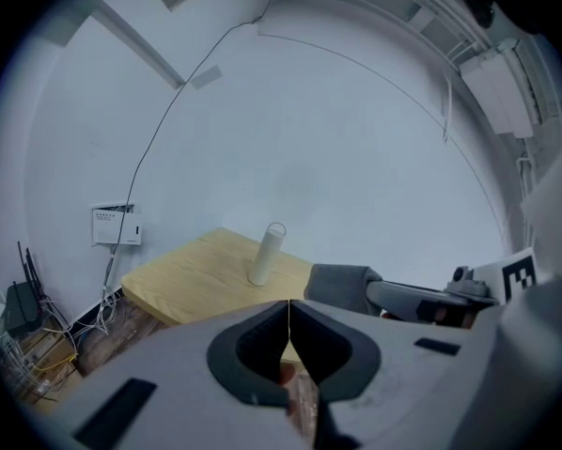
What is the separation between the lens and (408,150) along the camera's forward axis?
0.670 meters

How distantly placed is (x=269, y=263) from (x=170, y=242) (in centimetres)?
81.2

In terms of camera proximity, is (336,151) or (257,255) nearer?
(257,255)

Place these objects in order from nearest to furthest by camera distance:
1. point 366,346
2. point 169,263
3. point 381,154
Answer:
point 366,346 < point 169,263 < point 381,154

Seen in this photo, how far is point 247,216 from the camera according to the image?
0.773 meters

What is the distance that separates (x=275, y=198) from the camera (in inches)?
29.64

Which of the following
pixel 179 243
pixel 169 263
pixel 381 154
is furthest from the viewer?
pixel 179 243

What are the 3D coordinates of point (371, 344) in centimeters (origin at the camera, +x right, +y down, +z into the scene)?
(3.8, 5.1, 4.2)

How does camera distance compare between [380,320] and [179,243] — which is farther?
[179,243]

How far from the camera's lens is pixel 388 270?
0.823 metres

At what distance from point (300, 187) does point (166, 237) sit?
0.915 metres

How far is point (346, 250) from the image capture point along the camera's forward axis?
79.9cm

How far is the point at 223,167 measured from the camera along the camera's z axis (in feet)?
2.383

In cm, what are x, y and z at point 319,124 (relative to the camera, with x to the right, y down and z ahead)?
(20.5, -55.6, 67.3)

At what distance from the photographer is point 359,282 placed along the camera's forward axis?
147mm

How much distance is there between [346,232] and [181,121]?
3.994 feet

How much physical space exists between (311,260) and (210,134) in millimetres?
942

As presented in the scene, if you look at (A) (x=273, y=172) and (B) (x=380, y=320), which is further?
(A) (x=273, y=172)

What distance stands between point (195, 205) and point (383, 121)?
1.257m

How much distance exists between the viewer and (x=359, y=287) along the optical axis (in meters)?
0.145

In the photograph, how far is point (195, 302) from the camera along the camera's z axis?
265 millimetres

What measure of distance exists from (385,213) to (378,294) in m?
0.846

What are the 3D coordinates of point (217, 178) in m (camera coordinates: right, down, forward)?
(-0.354, -0.263, 0.737)
